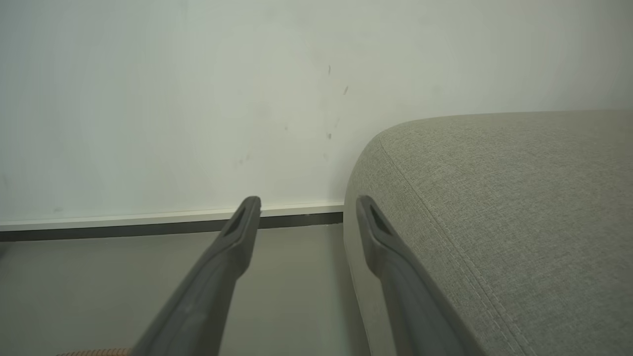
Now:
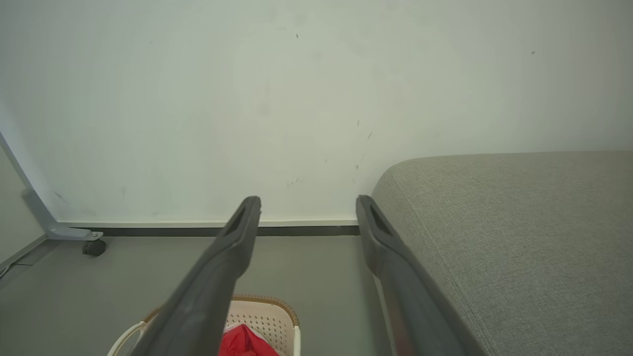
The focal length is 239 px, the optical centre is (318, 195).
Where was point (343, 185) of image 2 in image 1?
[311, 162]
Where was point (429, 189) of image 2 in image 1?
[453, 170]
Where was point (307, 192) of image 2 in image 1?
[263, 172]
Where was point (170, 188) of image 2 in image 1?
[68, 173]
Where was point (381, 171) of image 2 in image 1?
[362, 141]
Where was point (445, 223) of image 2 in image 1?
[501, 242]
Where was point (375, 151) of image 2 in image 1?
[353, 112]
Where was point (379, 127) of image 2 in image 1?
[360, 75]
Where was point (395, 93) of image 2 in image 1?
[383, 20]
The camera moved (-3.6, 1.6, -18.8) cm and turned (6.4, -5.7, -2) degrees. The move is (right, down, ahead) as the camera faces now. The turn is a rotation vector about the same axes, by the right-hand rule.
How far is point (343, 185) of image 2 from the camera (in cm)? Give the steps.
Match in image 1: (311, 162)
Lens distortion: small
Without the rotation = (311, 162) rotated by (-6.4, 5.7, 2) degrees = (335, 189)
Disparity in x = 335 - 343 = -8 px, too small to triangulate
Depth ≈ 71.5 cm
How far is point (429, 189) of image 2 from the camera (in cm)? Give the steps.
Match in image 1: (453, 170)
Lens distortion: small
Without the rotation = (453, 170) rotated by (-6.4, 5.7, 2) degrees = (486, 201)
Disparity in x = 486 - 429 = 57 px
Pixels from centre = 486 - 318 = 168 px
Depth = (focal length × move right - pixels from centre × move ahead) / disparity = (239 × (-3.6) - 168 × (-18.8)) / 57 = (-860.4 - (-3158.4)) / 57 = 2298 / 57 = 40.3 cm
